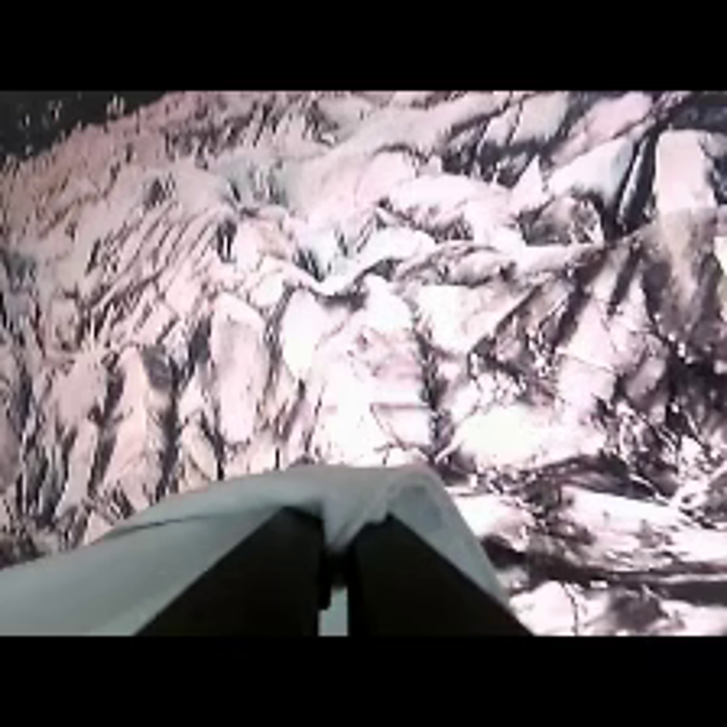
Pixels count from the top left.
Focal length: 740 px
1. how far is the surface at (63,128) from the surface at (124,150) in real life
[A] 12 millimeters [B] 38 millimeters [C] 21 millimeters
[B] 38 millimeters
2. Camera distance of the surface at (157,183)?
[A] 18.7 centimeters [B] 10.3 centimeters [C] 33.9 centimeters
[C] 33.9 centimeters
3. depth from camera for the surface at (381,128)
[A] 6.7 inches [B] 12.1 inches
[B] 12.1 inches
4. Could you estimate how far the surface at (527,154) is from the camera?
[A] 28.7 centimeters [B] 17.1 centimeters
[A] 28.7 centimeters
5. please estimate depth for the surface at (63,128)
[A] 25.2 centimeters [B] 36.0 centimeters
[B] 36.0 centimeters
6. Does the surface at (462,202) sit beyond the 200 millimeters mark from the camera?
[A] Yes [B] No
[A] Yes
